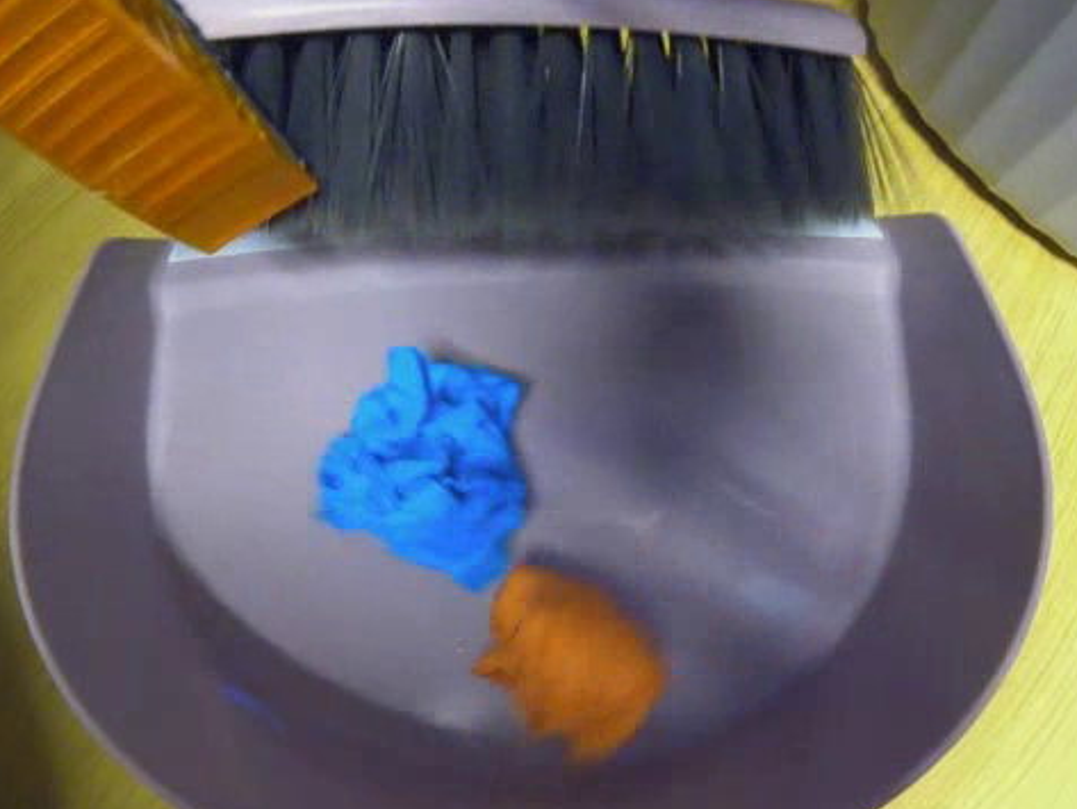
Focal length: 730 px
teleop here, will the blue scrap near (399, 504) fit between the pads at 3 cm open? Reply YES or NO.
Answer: NO
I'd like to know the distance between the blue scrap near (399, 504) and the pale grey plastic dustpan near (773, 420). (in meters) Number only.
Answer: 0.087
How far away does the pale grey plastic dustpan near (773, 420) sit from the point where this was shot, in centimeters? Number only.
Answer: 16.0
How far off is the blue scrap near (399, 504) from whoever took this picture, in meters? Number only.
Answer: 0.152
